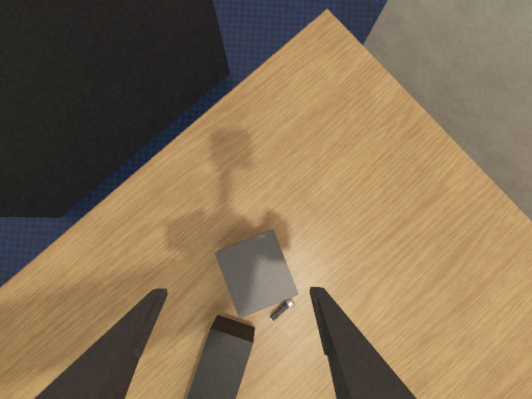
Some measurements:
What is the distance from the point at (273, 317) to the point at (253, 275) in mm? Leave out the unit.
66
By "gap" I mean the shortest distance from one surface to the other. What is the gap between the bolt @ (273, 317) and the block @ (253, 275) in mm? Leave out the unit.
6
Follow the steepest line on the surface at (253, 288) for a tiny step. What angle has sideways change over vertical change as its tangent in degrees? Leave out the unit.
90
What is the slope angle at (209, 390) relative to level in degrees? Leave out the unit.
0
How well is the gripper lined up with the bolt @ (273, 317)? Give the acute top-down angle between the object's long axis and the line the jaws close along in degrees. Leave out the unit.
41
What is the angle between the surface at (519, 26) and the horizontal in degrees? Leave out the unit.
90
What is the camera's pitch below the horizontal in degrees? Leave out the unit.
85
